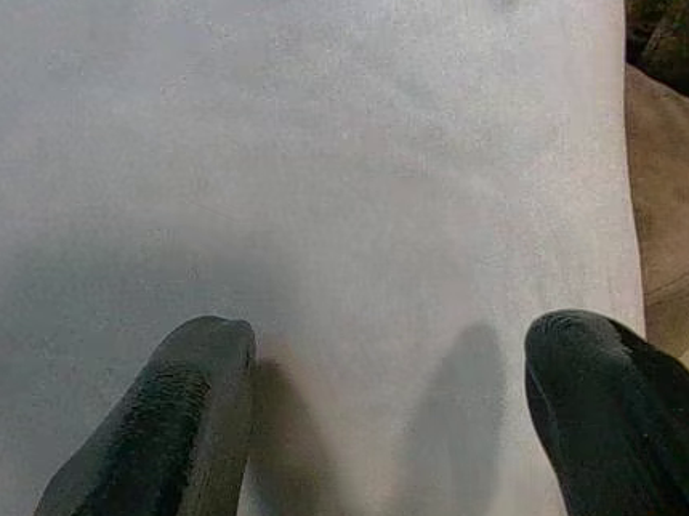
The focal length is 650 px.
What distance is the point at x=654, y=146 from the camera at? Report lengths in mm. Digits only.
354
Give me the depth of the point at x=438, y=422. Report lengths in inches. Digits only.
5.0
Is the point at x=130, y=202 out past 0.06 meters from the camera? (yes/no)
Yes
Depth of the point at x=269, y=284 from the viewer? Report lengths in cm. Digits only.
12.5
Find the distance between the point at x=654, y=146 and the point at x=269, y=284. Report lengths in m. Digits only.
0.301
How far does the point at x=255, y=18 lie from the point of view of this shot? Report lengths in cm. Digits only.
12.9
